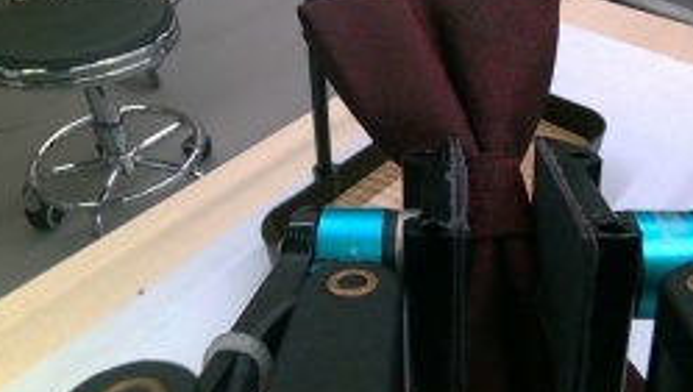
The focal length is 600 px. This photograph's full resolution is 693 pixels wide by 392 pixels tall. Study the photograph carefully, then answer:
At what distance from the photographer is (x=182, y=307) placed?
0.302 m

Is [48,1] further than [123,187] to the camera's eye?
No

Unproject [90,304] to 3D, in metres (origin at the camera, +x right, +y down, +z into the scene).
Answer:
(-0.127, 0.054, 0.328)

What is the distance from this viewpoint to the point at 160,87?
1660 millimetres

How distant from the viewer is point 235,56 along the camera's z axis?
1761mm

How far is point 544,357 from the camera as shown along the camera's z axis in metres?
0.090

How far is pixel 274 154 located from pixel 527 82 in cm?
31.5

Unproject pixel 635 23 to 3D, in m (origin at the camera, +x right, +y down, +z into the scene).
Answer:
(0.276, -0.165, 0.533)

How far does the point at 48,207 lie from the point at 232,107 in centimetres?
49.1

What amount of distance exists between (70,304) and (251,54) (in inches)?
60.01

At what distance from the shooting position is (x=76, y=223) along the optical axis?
1303mm

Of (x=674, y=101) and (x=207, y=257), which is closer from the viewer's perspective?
(x=207, y=257)

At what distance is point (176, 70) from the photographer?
172.2 cm

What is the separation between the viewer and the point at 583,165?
92 millimetres

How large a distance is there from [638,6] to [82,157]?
1.717 m

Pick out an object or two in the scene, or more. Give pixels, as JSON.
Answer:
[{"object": "dark red bow tie", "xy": [446, 48]}]

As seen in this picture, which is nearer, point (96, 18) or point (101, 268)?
point (101, 268)

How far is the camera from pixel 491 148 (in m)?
0.110
